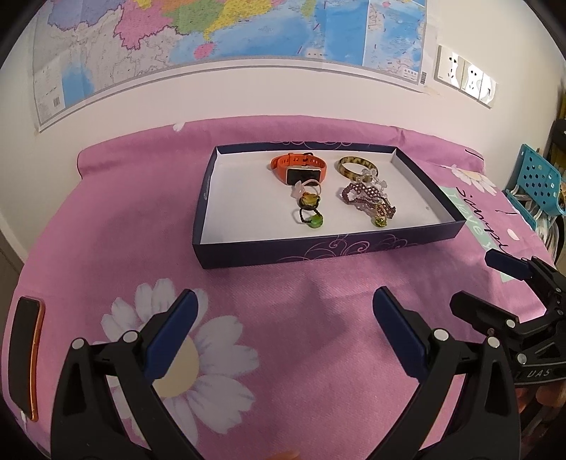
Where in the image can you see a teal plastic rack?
(538, 180)

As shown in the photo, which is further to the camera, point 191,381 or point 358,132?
point 358,132

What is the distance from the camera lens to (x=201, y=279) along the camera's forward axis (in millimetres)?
171

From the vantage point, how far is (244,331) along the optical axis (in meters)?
0.143

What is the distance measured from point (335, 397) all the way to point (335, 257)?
0.122 m

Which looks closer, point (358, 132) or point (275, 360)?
point (275, 360)

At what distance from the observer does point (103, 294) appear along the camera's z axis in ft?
0.473

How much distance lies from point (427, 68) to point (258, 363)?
54.9cm

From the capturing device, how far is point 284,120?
0.352m

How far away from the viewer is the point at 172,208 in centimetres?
23.3

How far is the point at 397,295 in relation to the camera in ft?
0.544

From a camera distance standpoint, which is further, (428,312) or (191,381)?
(428,312)

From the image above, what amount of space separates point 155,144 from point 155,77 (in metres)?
0.132

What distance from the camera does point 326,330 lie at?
146 millimetres

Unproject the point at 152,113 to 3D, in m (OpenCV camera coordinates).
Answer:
(-0.252, -0.219, 0.314)

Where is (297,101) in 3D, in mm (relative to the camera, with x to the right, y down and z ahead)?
(23, -229, 344)

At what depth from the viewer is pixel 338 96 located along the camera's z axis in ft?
1.116

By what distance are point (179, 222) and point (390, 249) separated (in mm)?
224
